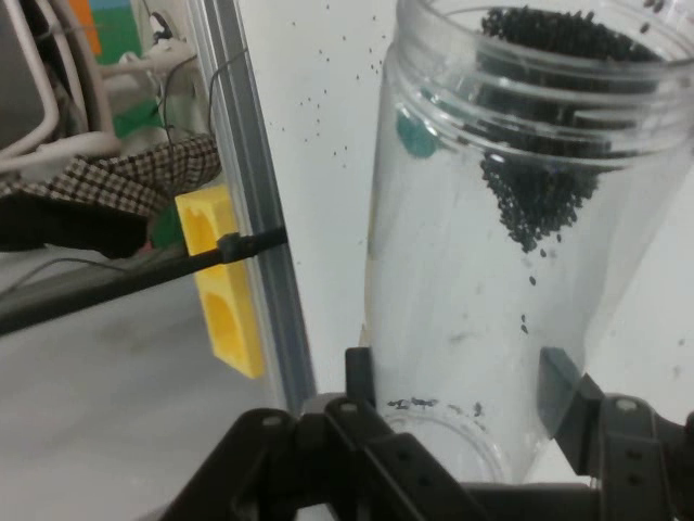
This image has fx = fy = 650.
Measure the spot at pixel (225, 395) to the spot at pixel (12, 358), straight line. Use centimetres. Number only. 79.0
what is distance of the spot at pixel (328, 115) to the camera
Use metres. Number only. 0.630
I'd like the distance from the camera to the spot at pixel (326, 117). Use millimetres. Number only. 633
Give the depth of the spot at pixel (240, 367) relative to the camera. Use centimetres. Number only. 110.4
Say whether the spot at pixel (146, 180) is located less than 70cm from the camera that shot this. no
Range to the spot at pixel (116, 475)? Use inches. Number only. 48.8
